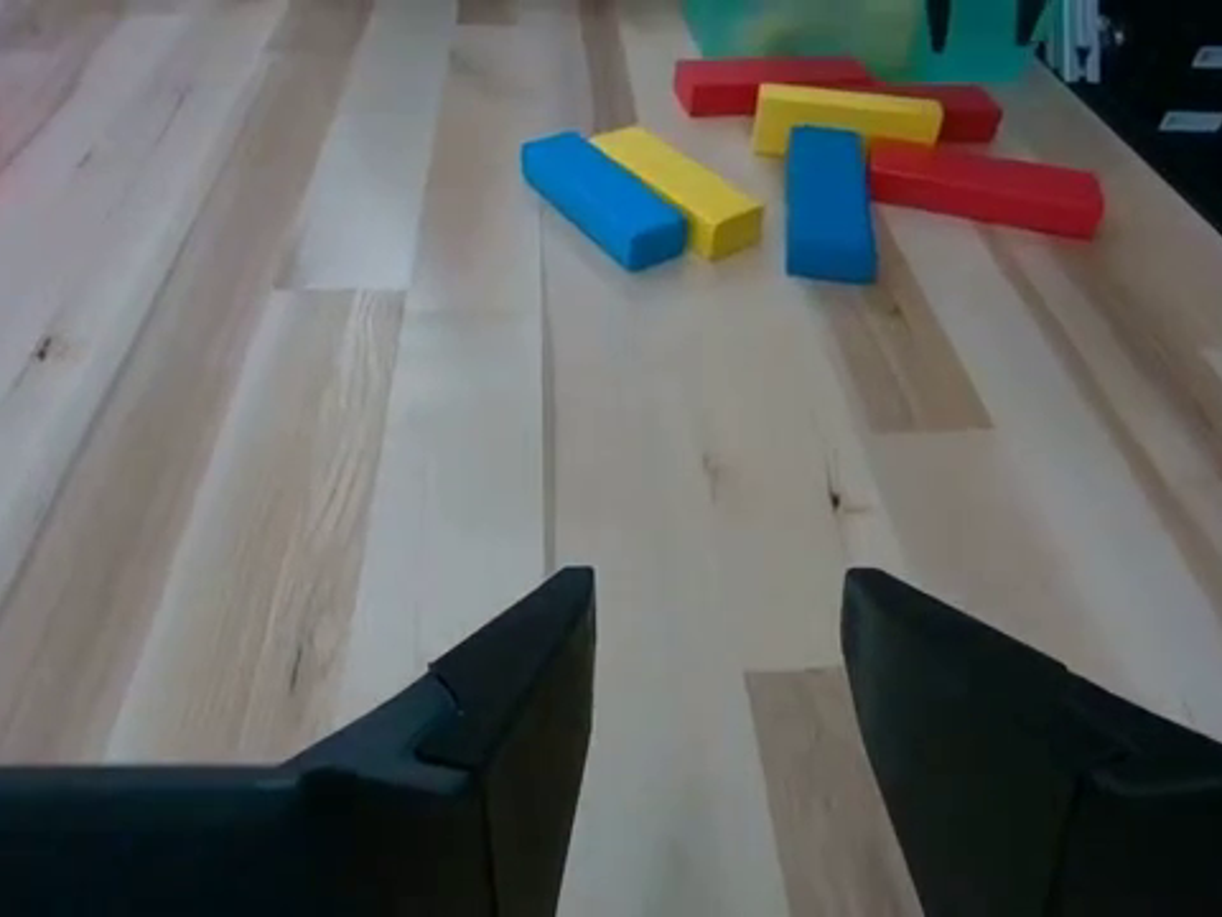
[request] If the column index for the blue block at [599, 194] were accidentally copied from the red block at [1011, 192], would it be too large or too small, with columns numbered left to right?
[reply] too large
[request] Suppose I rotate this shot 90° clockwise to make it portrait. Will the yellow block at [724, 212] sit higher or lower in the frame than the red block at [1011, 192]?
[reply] higher
